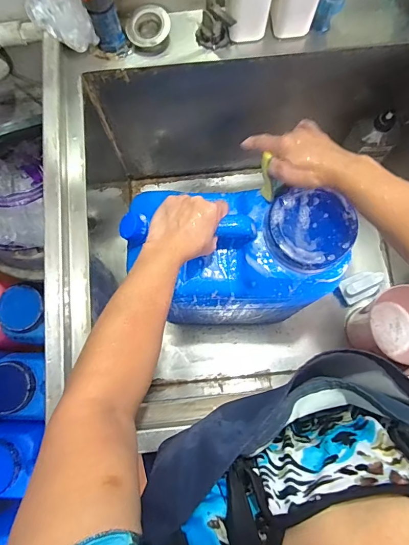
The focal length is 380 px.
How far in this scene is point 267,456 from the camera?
9.94 inches

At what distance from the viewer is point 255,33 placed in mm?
609

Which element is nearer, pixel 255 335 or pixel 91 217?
pixel 255 335

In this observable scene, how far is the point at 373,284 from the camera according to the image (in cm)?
89.4

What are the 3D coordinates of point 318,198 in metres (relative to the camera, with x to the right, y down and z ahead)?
(0.157, -0.102, 0.527)

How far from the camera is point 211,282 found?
0.567 metres

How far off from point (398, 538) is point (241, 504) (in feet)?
0.261

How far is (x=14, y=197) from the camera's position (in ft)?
2.467

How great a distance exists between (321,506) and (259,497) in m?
0.033

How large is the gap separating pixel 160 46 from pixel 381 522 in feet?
2.258

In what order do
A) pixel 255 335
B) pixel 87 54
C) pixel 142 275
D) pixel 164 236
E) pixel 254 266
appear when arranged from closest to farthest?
pixel 142 275 < pixel 164 236 < pixel 254 266 < pixel 87 54 < pixel 255 335

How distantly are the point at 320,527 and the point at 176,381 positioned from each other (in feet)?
2.347

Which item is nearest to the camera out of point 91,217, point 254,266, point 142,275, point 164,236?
point 142,275

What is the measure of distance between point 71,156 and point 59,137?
0.102 feet

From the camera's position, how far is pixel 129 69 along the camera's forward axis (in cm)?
62.6

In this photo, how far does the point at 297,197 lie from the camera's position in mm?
526

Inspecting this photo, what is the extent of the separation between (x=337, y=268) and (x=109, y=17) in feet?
1.644

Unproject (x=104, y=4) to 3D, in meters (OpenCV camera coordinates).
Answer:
(-0.145, -0.390, 0.559)

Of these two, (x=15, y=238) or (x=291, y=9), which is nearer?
(x=291, y=9)

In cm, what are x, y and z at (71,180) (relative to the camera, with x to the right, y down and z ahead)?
(-19.6, -13.6, 56.4)

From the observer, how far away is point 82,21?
0.572 metres

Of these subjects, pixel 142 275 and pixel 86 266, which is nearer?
pixel 142 275

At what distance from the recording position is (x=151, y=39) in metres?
0.625
